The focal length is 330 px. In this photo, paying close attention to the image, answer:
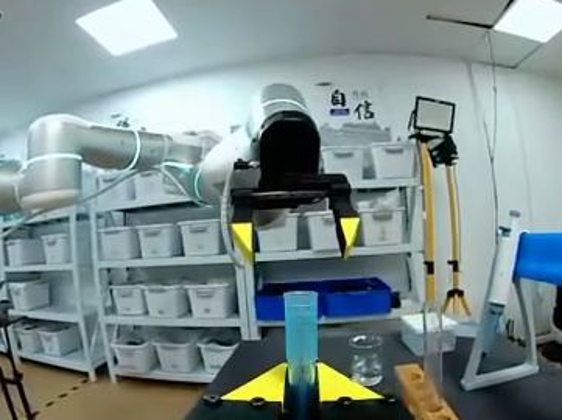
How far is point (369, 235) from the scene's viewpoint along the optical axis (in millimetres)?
1984

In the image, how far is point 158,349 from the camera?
2.102 metres

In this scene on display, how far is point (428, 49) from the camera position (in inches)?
96.68

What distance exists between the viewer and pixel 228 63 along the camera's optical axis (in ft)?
8.984

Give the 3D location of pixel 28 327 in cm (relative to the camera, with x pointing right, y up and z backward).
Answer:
(-253.2, -105.1, -238.1)

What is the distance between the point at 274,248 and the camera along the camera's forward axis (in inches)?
82.04

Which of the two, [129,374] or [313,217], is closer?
[313,217]

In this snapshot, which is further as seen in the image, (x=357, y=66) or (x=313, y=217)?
(x=357, y=66)

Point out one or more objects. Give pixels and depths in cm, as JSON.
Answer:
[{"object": "slim translucent blue tube", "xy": [298, 329], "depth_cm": 10.2}]

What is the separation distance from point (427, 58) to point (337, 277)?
84.28 inches

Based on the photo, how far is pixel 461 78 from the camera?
8.262ft

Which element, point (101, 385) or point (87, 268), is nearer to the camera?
point (101, 385)

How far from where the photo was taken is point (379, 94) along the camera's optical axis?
8.503 feet

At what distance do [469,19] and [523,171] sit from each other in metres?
1.443

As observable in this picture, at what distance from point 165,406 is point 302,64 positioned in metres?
2.860

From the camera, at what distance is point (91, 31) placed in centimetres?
183.2

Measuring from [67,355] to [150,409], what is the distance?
1.284 meters

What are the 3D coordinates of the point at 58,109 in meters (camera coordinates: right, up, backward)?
(-2.518, 1.206, -2.976)
